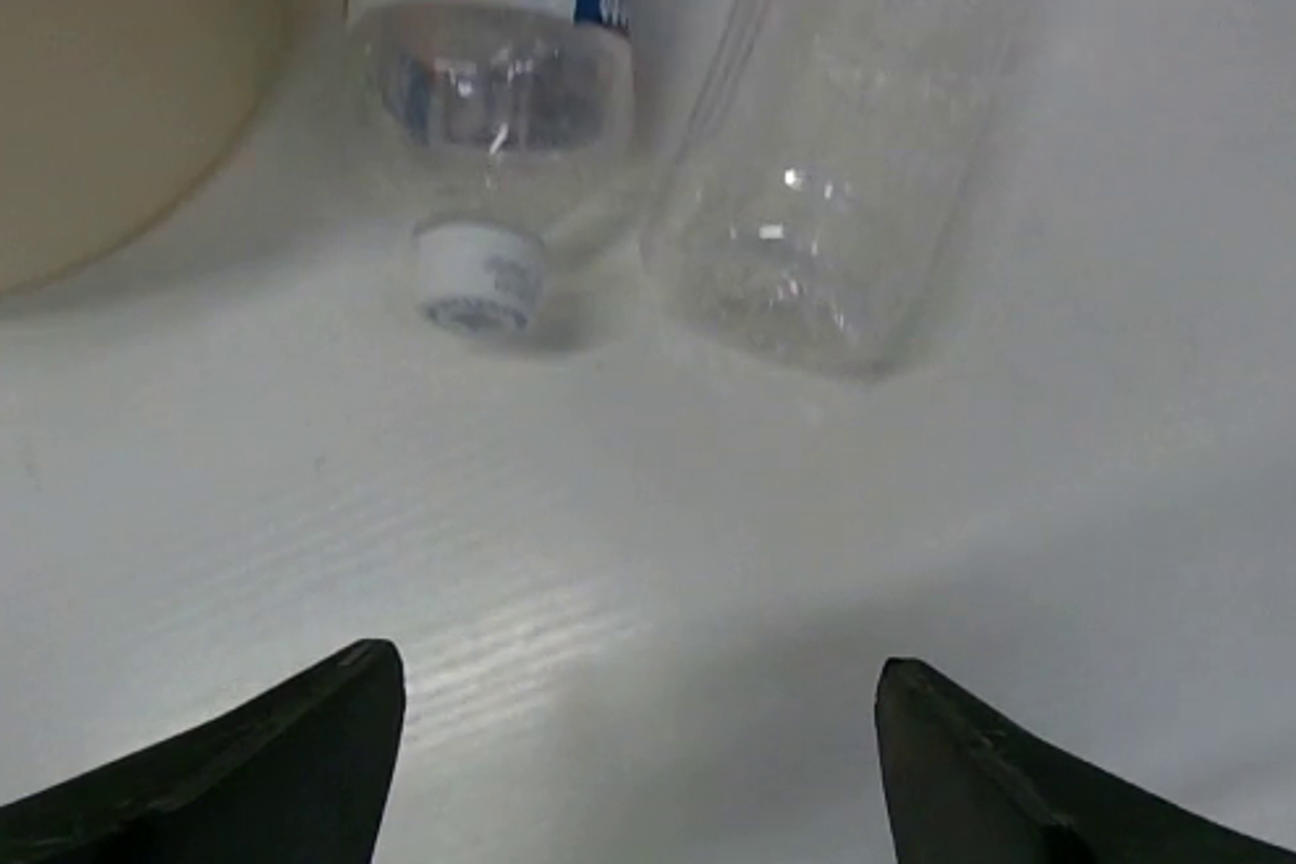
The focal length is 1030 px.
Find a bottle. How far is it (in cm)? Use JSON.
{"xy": [485, 27], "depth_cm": 22.1}
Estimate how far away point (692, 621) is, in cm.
26.7
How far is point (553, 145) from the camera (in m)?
0.261
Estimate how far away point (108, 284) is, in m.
0.277
